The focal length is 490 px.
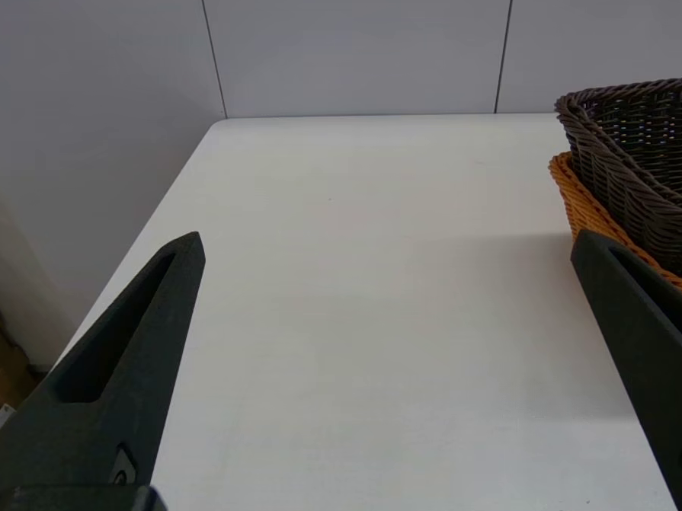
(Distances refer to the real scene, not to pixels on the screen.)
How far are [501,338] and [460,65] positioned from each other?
1.449 feet

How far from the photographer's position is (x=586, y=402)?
331mm

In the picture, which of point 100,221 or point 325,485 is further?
point 100,221

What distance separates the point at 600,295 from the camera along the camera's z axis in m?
0.108

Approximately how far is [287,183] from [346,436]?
33.3 cm

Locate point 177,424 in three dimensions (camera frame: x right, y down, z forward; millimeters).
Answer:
(-110, 115, 334)

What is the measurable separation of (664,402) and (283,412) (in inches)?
11.14

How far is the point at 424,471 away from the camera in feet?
0.978

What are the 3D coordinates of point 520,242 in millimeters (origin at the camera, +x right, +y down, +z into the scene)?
(176, -13, 474)

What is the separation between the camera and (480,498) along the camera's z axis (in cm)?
28.3

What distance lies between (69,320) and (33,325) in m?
0.087

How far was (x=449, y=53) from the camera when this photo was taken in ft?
2.184

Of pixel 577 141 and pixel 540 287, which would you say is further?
pixel 540 287

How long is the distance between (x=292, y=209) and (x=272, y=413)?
25.4 centimetres

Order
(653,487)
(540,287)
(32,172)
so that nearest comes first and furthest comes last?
(653,487) → (540,287) → (32,172)

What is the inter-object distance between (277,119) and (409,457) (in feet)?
1.793

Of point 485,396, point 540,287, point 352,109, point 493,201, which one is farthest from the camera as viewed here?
point 352,109

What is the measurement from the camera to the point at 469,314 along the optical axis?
402mm

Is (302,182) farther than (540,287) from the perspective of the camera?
Yes

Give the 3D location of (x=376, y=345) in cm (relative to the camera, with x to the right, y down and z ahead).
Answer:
(2.8, 7.0, 38.1)

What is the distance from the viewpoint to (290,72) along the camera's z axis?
2.269 ft

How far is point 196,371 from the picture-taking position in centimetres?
36.9

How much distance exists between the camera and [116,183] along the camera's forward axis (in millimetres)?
815
